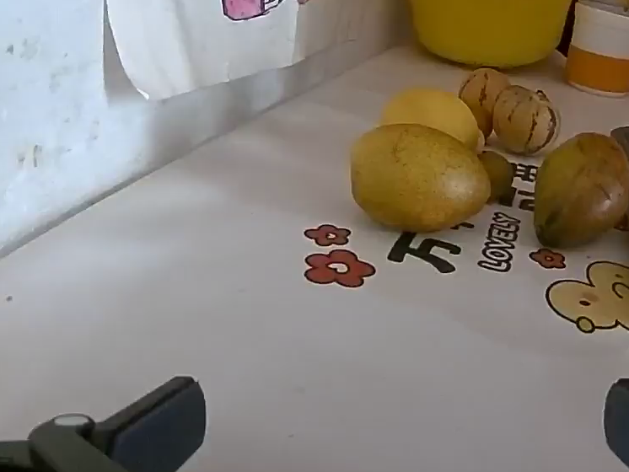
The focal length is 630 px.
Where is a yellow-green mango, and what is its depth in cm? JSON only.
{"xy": [419, 178], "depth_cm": 28.4}
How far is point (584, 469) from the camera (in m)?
0.181
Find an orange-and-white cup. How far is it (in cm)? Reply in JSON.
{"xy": [607, 49], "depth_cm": 61.5}
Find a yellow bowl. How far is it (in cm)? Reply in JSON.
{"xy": [489, 18], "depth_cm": 60.1}
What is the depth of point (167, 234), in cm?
27.3
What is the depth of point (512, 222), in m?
0.337
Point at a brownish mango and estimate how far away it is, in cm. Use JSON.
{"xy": [583, 189], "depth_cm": 30.1}
